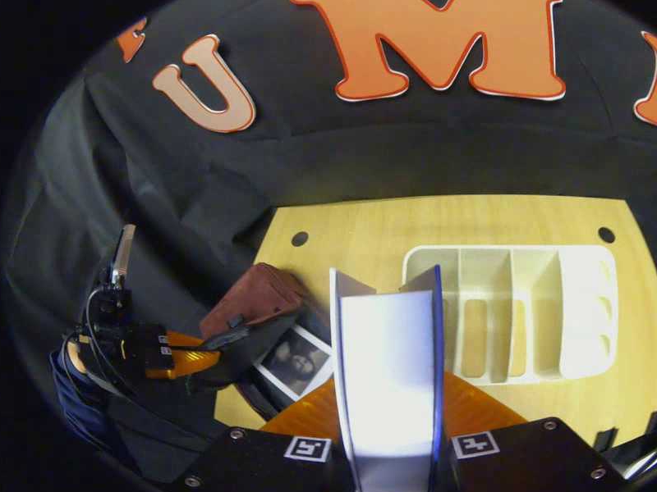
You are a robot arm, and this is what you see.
the surface at (365, 171) depth (centimetres) ... 59.7
the bag seen at (296, 361) depth (centimetres) ... 51.2
the surface at (356, 236) depth (centimetres) ... 70.3
the surface at (481, 380) depth (centimetres) ... 37.6
